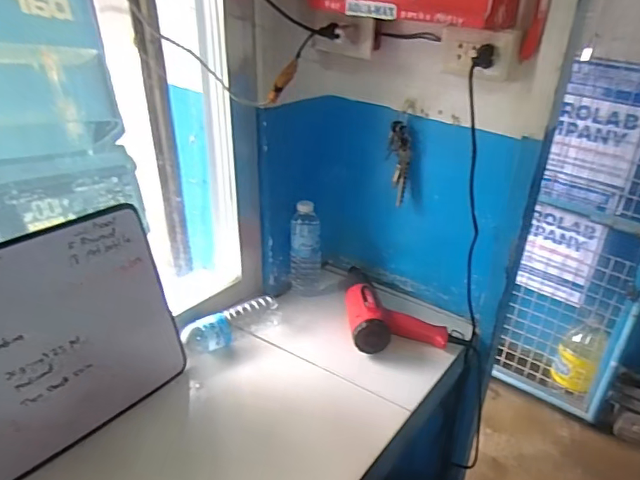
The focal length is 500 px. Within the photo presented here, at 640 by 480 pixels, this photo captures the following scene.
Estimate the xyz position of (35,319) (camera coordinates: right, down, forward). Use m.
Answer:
(-0.359, 0.109, 0.706)

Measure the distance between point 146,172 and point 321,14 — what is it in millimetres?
495

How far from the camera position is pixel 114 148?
0.77 meters

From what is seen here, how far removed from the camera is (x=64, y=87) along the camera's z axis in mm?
695

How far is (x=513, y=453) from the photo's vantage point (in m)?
1.73

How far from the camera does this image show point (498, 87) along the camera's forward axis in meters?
0.81

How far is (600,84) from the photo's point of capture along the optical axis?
57.87 inches

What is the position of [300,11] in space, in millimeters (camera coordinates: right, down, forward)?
(-24, -377, 910)

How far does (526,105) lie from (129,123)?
77.7 centimetres

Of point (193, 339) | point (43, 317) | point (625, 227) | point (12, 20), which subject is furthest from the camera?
point (625, 227)

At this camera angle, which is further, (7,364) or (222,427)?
(222,427)

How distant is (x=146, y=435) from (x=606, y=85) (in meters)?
1.51

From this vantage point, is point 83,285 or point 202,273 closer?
point 83,285

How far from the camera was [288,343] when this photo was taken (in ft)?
3.27

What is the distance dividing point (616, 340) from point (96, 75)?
170.5 centimetres

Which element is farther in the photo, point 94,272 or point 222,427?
point 222,427

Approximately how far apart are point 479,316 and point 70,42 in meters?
0.79

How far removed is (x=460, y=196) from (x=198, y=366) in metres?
0.57

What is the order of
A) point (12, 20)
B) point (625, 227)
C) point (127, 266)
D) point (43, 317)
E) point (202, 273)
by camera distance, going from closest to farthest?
point (12, 20) < point (43, 317) < point (127, 266) < point (202, 273) < point (625, 227)

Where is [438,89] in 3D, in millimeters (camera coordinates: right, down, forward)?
(216, -263, 908)

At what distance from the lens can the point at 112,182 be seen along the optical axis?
0.78m

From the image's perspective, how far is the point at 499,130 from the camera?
832 millimetres

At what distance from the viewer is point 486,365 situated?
1.00 metres
